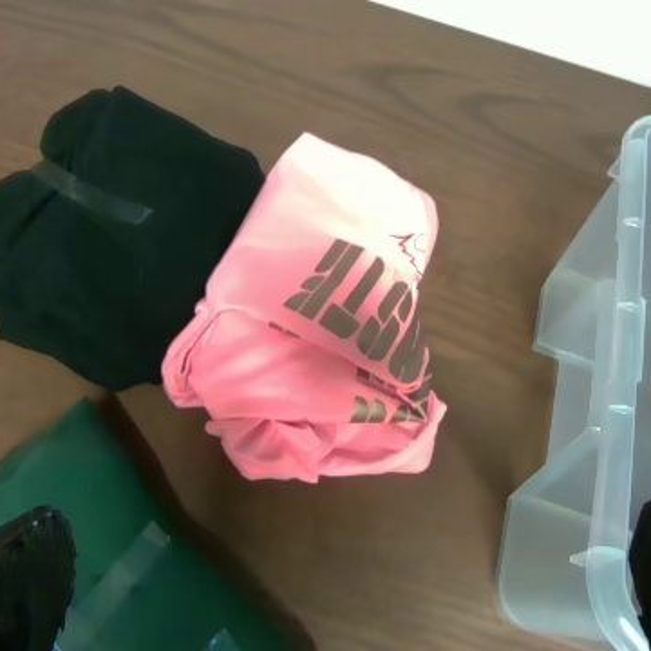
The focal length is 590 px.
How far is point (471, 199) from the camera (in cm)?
44.5
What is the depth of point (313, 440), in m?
0.303
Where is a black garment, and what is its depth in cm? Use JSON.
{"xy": [80, 252], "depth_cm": 30.9}
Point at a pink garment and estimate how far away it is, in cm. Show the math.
Location: (297, 355)
Endpoints: (219, 266), (429, 386)
Span in the image = √((429 − 219)² + (386 − 266)²) = 242 px
Real span ≈ 13.6 cm
Depth = focal length × real span ÷ span in the image = 590 × 13.6 ÷ 242 = 33.2 cm
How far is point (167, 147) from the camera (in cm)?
35.1
